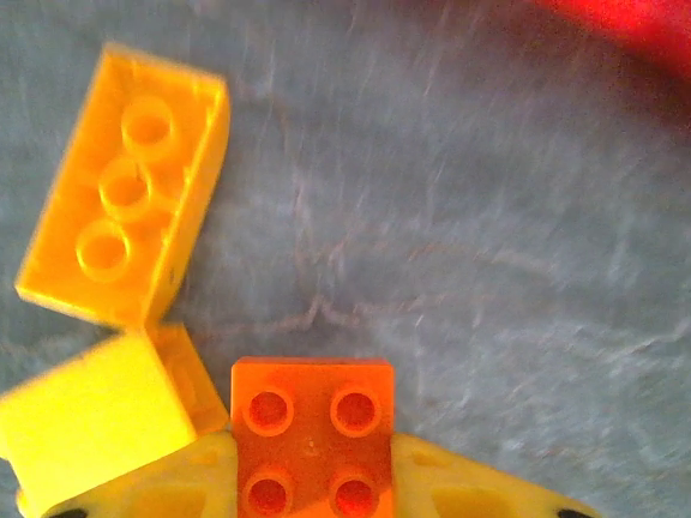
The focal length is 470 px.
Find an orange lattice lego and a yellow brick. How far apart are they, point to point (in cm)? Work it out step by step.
Orange lattice lego: at (312, 420), depth ≈ 8.8 cm
Yellow brick: at (134, 398), depth ≈ 10.0 cm
Offset across the image ≈ 3.8 cm
Depth offset = 10.0 − 8.8 = 1.2 cm
Distance = √(offset across the image² + depth offset²) = √(3.8² + 1.2²) = 4.0 cm
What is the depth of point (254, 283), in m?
0.134
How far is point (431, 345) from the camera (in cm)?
13.3
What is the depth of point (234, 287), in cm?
13.4
